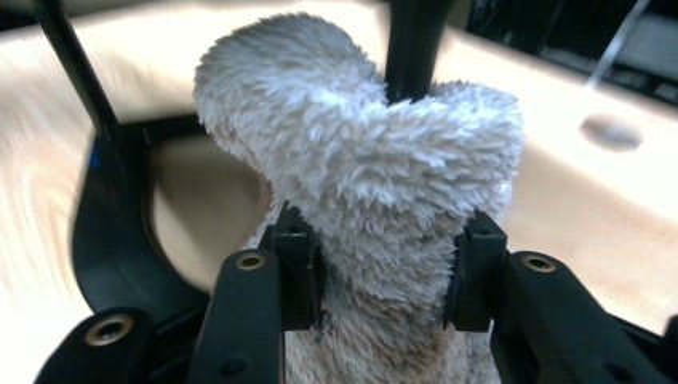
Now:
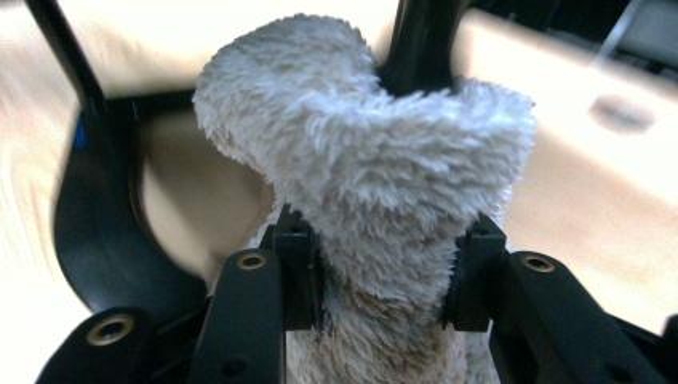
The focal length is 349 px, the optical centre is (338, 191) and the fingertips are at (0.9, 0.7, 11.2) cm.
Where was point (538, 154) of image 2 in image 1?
[530, 171]
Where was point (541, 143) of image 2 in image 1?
[532, 158]
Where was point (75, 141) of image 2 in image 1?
[91, 165]
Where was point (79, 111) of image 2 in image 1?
[94, 136]
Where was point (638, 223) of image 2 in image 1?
[632, 236]
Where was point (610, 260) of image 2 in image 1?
[602, 272]
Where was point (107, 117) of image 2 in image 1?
[120, 141]
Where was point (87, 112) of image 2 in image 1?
[101, 137]
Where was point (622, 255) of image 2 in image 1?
[615, 267]
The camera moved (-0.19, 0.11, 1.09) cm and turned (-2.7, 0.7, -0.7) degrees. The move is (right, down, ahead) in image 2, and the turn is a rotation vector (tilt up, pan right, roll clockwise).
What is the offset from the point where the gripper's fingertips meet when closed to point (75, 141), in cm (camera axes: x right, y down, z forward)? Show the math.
In image 1: (91, 165)
Lens distortion: small
Without the rotation = (91, 165) rotated by (2.7, -0.7, 0.7) degrees = (84, 145)
Shift in x = 84 − 75 = 9 px, too small to triangulate
Estimated depth ≈ 23.8 cm
Right of the camera ≈ -18.1 cm
Down from the camera ≈ -3.4 cm
From the fingertips = (right, down, depth) − fingertips = (-18.1, -3.4, 23.8) − (0.9, 0.7, 11.2) = (-19.0, -4.1, 12.6) cm
Between the fingers? no
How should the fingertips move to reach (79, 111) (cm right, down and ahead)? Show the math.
In image 1: (94, 136)
Lens distortion: small
Without the rotation = (94, 136) rotated by (2.7, -0.7, 0.7) degrees = (86, 115)
Shift in x = 86 − 79 = 7 px, too small to triangulate
Estimated depth ≈ 24.7 cm
Right of the camera ≈ -18.6 cm
Down from the camera ≈ -5.7 cm
From the fingertips = (right, down, depth) − fingertips = (-18.6, -5.7, 24.7) − (0.9, 0.7, 11.2) = (-19.5, -6.4, 13.5) cm
Between the fingers? no
